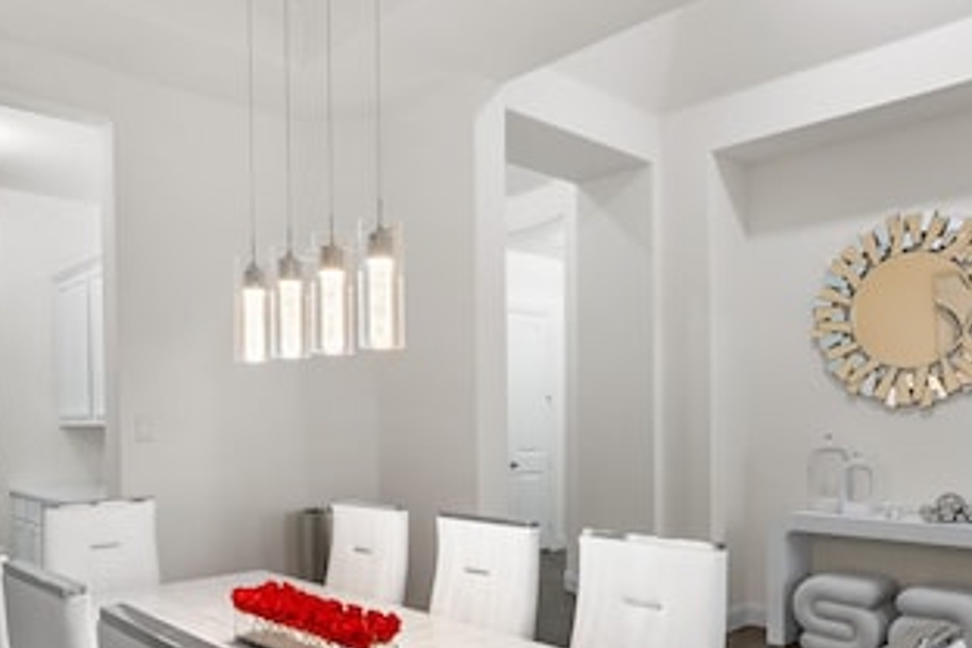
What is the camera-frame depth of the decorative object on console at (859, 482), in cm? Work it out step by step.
Edges: (859, 454), (862, 517)
Physical size parallel to the image plane ≈ 32.4 cm
Size in pixels = √((862 − 859)² + (517 − 454)²) = 63 px
Focal length ≈ 850 px
Distance from the camera = focal length × physical size ÷ size in pixels = 850 × 32.4 ÷ 63 = 437.1 cm
